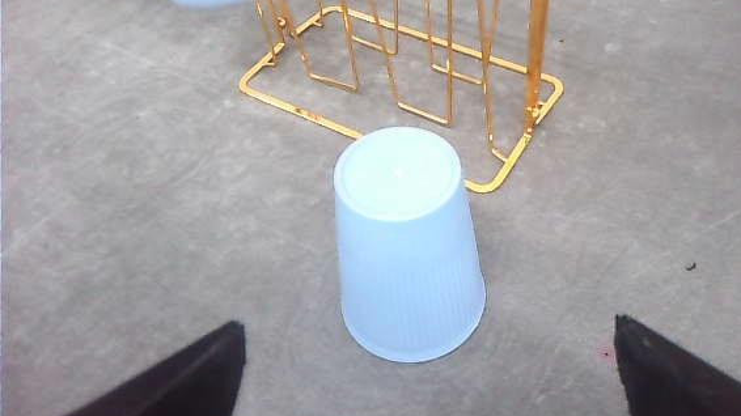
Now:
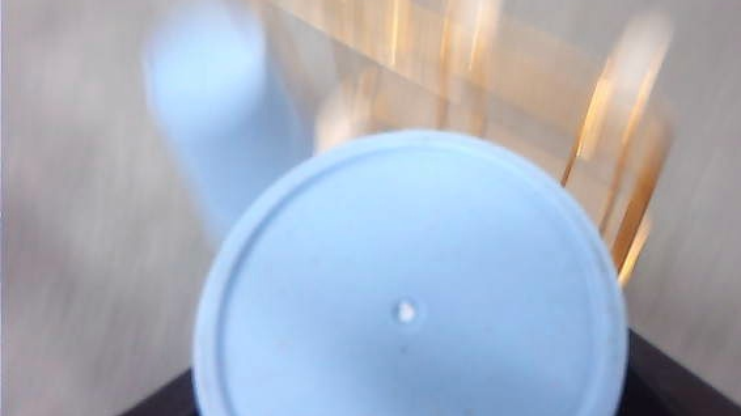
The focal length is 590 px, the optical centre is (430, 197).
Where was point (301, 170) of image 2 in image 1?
moved
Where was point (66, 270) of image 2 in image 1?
[65, 124]
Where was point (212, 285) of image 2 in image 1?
moved
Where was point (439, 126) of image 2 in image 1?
[395, 12]
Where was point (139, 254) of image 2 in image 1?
[133, 109]
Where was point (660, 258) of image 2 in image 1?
[583, 83]
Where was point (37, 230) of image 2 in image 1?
[36, 100]
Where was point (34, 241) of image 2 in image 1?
[34, 107]
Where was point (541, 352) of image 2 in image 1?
moved
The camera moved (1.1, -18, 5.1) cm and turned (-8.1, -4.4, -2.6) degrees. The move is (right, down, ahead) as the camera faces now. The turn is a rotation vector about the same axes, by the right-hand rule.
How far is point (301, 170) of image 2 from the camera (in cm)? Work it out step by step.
Same point in image 1: it moved, so can't triangulate
Depth by eye ≈ 8.9 cm
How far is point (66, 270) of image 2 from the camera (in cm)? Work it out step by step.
Same point in image 1: (65, 124)
Lens distortion: small
Without the rotation = (65, 124) rotated by (8.1, 4.4, 2.6) degrees = (121, 27)
Disparity in y = 27 - 270 = -243 px
Pixels from centre = 27 - 197 = -170 px
Depth = (focal length * move down - pixels from centre * move ahead) / disparity = (590 * (-18) - (-170) * 5.1) / (-243) = (-10620 - (-867)) / (-243) = -9753 / (-243) = 40.1 cm
